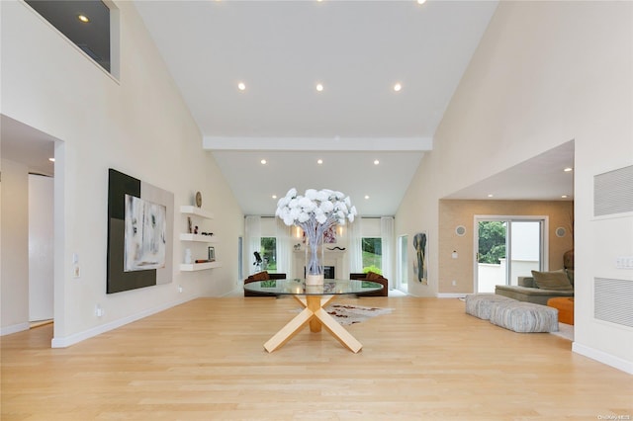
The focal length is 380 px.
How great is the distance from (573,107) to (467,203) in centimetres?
485

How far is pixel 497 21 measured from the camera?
5777 mm

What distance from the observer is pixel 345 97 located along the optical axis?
741 centimetres

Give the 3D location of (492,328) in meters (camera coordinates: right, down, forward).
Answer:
(2.23, 1.50, 4.84)

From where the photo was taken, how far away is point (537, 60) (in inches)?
183

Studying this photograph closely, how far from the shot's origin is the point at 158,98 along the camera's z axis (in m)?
6.32

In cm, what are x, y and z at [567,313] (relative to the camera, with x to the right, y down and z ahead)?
(354, 146, 538)

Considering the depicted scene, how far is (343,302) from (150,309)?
3.25m

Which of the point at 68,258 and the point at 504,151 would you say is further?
the point at 504,151

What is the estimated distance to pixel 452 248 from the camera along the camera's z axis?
8516mm

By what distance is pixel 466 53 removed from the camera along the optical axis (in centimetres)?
654

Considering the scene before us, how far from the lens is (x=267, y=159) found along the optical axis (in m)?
9.35

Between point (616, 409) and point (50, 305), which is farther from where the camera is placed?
point (50, 305)

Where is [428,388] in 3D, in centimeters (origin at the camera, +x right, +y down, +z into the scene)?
(81, 128, 274)

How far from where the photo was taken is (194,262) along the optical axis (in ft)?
25.2

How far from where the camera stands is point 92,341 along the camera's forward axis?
4.10 meters

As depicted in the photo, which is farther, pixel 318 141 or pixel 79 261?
pixel 318 141

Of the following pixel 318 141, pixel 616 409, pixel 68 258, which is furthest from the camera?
pixel 318 141

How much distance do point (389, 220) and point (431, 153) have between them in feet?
14.8

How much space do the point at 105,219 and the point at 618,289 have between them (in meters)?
5.37

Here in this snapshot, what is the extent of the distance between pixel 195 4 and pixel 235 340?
15.6ft

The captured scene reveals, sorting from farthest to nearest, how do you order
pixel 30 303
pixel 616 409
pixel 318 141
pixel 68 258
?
1. pixel 318 141
2. pixel 30 303
3. pixel 68 258
4. pixel 616 409

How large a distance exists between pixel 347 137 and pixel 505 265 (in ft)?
15.3
